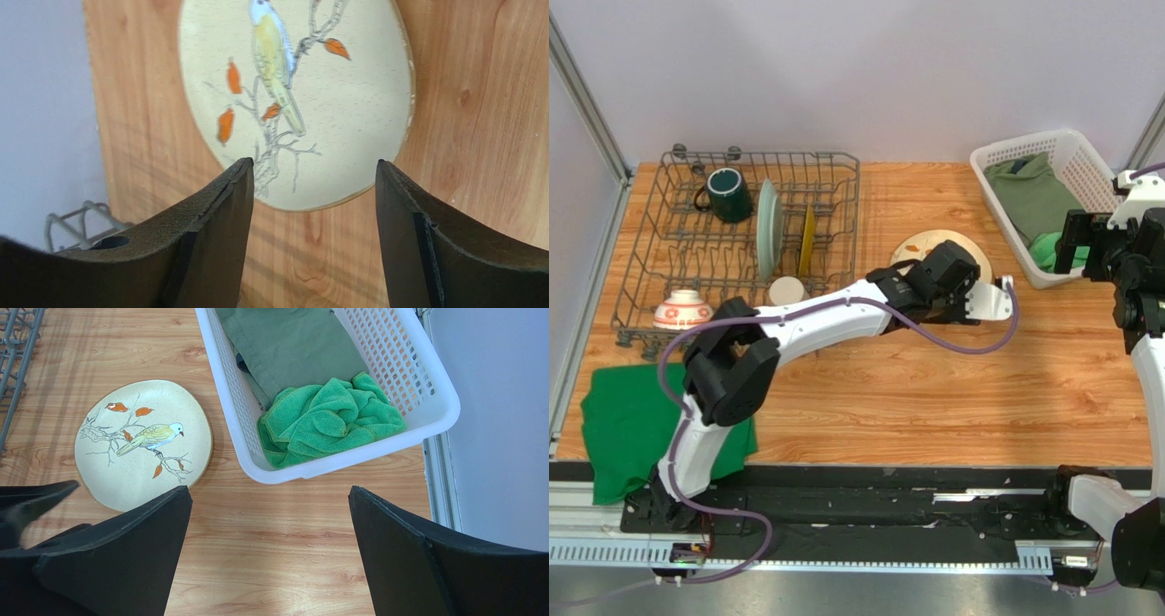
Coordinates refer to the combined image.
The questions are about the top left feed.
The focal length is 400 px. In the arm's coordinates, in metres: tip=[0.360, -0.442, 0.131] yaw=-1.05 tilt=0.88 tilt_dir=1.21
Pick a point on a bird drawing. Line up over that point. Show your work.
Bird drawing: at (271, 48)
Spot straight below the gripper: (412, 128)
Error right in the image ~ -0.115 m
Error up in the image ~ 0.038 m
Image right, in the arm's axes = (cos(yaw), sin(yaw)) = (cos(-1.05), sin(-1.05)) = (0.498, -0.867)
Image up, in the arm's axes = (-sin(yaw), cos(yaw)) = (0.867, 0.498)
Move = error right * image right + error up * image up = -0.115 * (0.498, -0.867) + 0.038 * (0.867, 0.498) = (-0.024, 0.119) m
Target = tip + move = (0.360, -0.442) + (-0.024, 0.119) = (0.336, -0.323) m
Length of the move = sqrt((-0.024)**2 + 0.119**2) = 0.121 m
Lined up before moving (within 0.02 m)? 0.121 >= 0.02, so no
